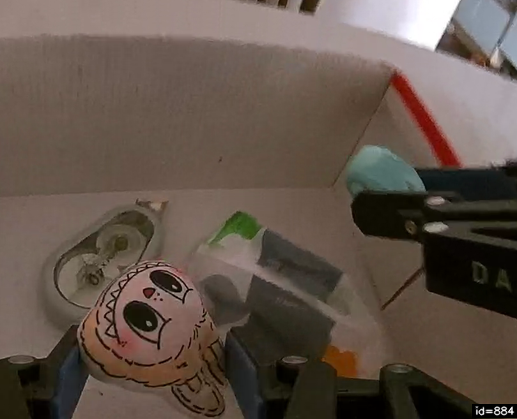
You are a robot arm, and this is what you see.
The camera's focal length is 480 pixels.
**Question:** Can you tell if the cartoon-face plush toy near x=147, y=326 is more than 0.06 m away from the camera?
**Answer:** Yes.

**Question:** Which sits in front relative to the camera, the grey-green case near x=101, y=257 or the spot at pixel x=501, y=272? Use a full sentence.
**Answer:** Between the spot at pixel x=501, y=272 and the grey-green case near x=101, y=257, the nearer to the camera turns out to be the spot at pixel x=501, y=272.

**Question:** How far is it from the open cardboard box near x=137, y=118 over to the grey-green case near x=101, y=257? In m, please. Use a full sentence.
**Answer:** As the crow flies, the open cardboard box near x=137, y=118 to the grey-green case near x=101, y=257 is 0.073 m.

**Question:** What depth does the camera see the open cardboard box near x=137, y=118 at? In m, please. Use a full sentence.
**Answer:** In camera coordinates, the open cardboard box near x=137, y=118 has a depth of 0.238 m.

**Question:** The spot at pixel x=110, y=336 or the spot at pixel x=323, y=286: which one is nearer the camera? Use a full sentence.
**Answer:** In the depth comparison of the spot at pixel x=110, y=336 and the spot at pixel x=323, y=286, the closer one is the spot at pixel x=110, y=336.

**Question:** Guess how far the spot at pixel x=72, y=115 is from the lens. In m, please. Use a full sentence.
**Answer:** In this image, the depth of the spot at pixel x=72, y=115 is roughly 0.222 m.

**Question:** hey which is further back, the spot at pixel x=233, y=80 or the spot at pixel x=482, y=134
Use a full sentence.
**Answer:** Checking the spot at pixel x=233, y=80 against the spot at pixel x=482, y=134, the farther from the camera turns out to be the spot at pixel x=482, y=134.

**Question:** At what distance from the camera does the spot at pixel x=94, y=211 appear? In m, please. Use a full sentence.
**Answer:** The spot at pixel x=94, y=211 has a depth from the camera of 0.250 m.

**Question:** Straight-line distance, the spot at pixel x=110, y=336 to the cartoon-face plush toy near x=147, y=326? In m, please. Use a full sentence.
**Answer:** The real-world distance between the spot at pixel x=110, y=336 and the cartoon-face plush toy near x=147, y=326 is approximately 0.010 m.

